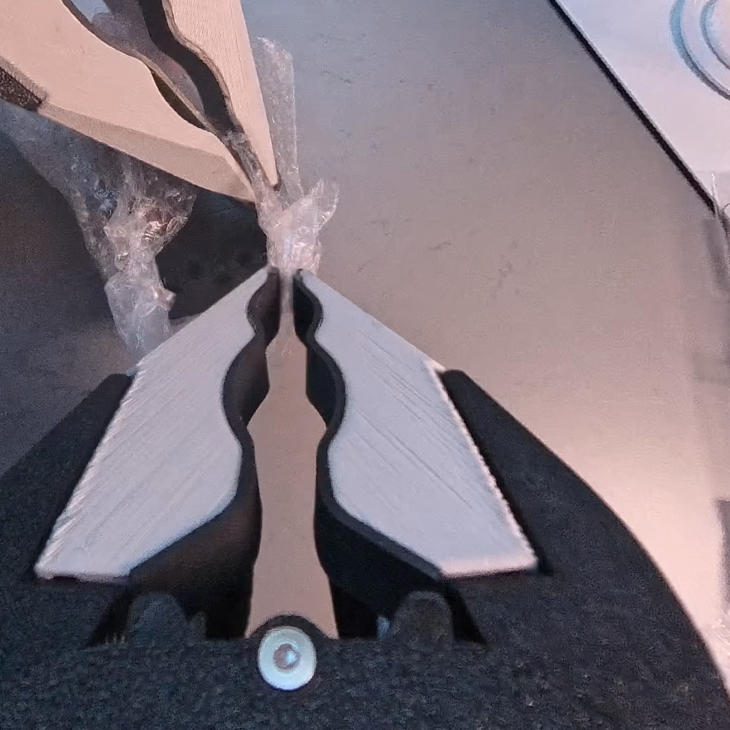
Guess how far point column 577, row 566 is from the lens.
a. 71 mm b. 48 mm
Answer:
a. 71 mm
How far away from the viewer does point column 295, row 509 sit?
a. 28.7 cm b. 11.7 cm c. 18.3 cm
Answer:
c. 18.3 cm
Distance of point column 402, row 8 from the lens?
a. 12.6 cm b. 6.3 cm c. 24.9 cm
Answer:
c. 24.9 cm
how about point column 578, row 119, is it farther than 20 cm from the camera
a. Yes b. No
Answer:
a. Yes
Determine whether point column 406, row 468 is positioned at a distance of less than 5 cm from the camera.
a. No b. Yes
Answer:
a. No
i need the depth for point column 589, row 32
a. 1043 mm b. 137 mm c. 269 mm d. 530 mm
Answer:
c. 269 mm
